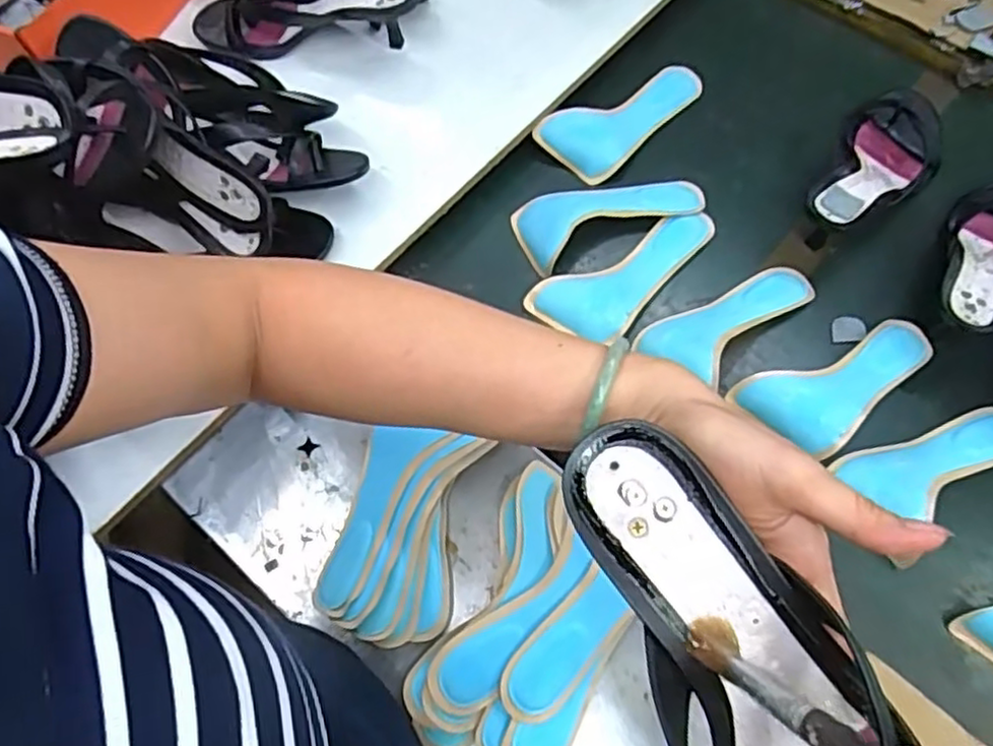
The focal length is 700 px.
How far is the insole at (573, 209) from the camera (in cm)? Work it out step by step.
Edges: (528, 261), (698, 187)
True size ≈ 18.2 cm
Apparent size = sqrt((698 - 528)^2 + (261 - 187)^2) = 185 px
Depth = focal length * true size / apparent size = 700 * 18.2 / 185 = 68.9 cm
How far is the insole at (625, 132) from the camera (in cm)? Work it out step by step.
Edges: (567, 169), (682, 65)
True size ≈ 16.3 cm
Apparent size = sqrt((682 - 567)^2 + (169 - 65)^2) = 155 px
Depth = focal length * true size / apparent size = 700 * 16.3 / 155 = 73.6 cm
